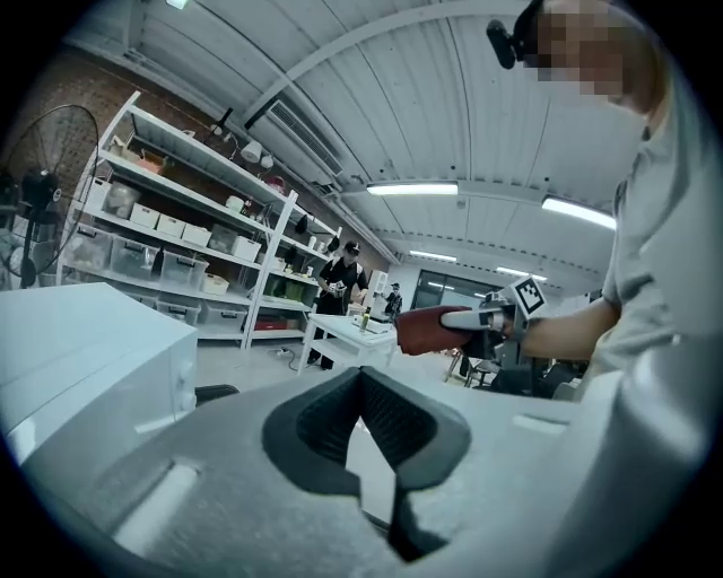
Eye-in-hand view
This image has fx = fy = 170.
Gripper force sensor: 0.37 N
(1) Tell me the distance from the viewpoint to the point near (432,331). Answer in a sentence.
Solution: The point near (432,331) sits about 0.8 ft away.
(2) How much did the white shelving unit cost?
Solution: The photo can't tell us what the shelving unit cost.
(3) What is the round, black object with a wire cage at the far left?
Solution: A fan
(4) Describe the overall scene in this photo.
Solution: A wide fisheye view shows a workshop-like room with a white ceiling, bright strip lights and tall white shelves full of bins. A person in a light shirt stands close on the right with a gripper device on one arm, while other people are further back. Dark gripper jaws are in the foreground.
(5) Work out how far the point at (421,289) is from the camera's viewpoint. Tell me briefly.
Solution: Roughly 17.9 ft from the viewpoint.
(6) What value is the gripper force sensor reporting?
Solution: 0.37 N
